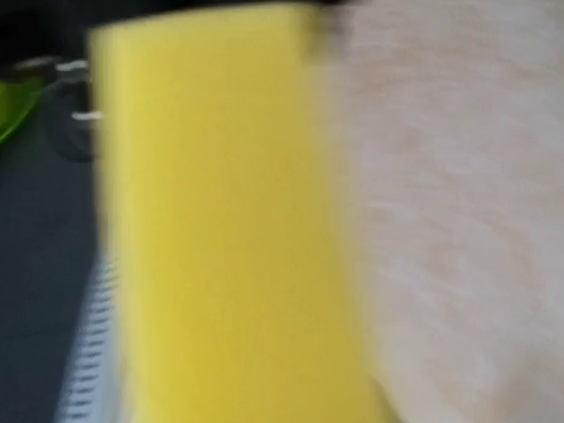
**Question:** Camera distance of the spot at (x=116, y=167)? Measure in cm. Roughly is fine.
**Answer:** 8 cm.

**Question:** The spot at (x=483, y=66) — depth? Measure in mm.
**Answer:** 513 mm.

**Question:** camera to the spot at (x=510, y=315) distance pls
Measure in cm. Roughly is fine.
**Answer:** 37 cm.

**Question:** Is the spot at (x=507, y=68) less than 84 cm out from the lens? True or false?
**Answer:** True.

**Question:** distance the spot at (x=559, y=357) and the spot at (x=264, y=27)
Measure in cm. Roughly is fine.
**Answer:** 31 cm.

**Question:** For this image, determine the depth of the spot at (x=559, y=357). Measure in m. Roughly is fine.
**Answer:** 0.34 m.

